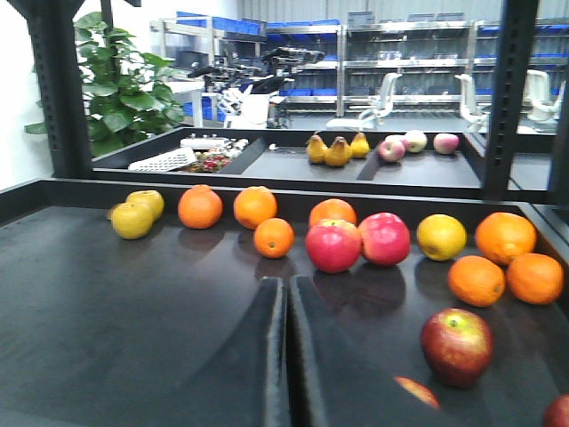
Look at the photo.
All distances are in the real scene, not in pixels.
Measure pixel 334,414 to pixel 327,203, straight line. 81.8 cm.
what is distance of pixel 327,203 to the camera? 87.4 cm.
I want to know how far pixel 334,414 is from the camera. 6.1 cm.
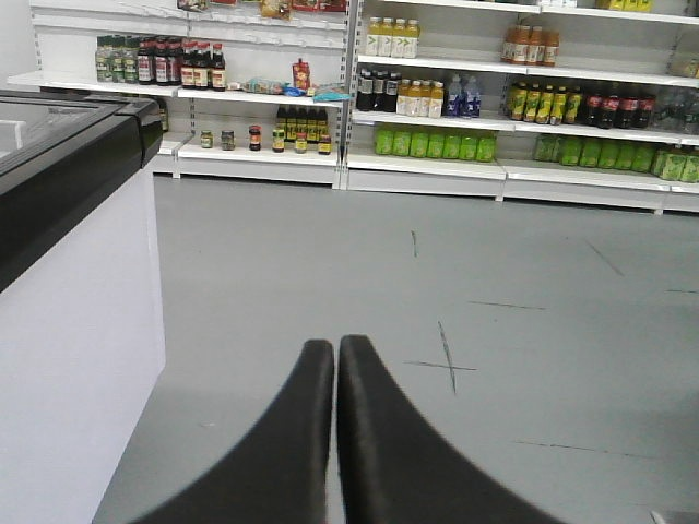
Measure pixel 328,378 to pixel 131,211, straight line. 76.2 cm.
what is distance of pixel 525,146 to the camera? 332.4 cm.
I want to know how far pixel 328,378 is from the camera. 11.7 cm.
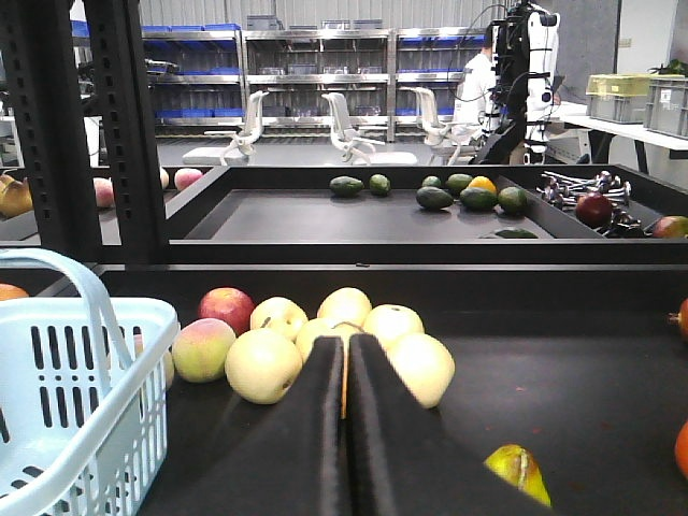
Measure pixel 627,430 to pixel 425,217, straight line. 80.3 cm.
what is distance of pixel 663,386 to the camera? 62.6 cm.
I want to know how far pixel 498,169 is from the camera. 157.2 cm.
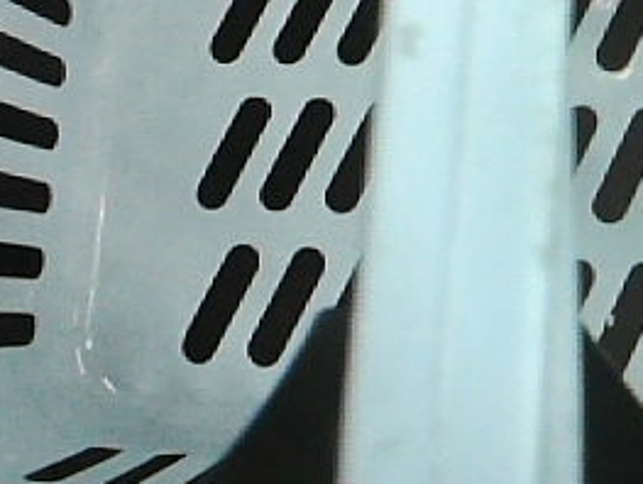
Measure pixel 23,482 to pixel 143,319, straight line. 6.0 cm.
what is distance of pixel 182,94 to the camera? 34.1 cm.
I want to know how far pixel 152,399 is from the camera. 33.0 cm.
